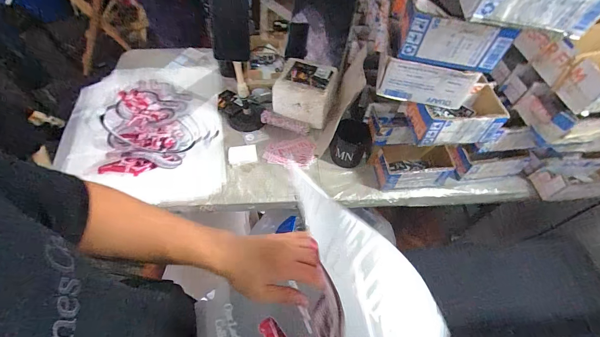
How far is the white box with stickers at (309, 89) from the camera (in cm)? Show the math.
Edges: (315, 63), (291, 119)
True size ≈ 16.1 cm
Size in the image = √((315 − 291)² + (119 − 63)²) = 61 px
Focal length ≈ 300 px
Depth = focal length × true size / size in the image = 300 × 16.1 / 61 = 79.2 cm
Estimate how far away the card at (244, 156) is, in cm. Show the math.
Edges: (227, 157), (257, 154)
True size ≈ 7.6 cm
Size in the image = √((257 − 227)² + (157 − 154)²) = 30 px
Depth = focal length × true size / size in the image = 300 × 7.6 / 30 = 76.0 cm
